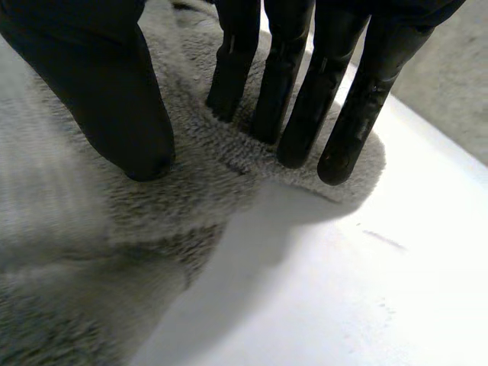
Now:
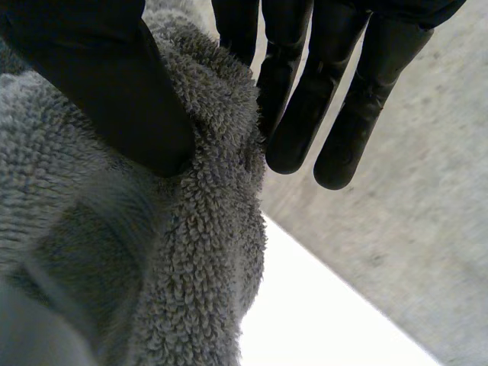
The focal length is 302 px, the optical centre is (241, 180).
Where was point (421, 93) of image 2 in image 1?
out of view
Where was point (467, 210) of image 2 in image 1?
out of view
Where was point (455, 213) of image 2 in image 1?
out of view
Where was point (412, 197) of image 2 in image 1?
out of view
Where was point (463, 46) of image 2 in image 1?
out of view
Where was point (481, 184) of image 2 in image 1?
out of view
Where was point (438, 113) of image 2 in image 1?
out of view
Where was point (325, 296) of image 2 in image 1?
[431, 139]
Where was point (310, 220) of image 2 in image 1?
[418, 79]
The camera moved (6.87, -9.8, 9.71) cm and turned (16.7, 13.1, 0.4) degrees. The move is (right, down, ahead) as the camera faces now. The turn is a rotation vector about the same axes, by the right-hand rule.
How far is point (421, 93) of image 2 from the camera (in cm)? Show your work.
Same point in image 1: out of view, so can't triangulate
Depth by eye: about 52.4 cm
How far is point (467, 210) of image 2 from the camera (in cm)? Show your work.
Same point in image 1: out of view, so can't triangulate
Depth by eye: about 49.1 cm
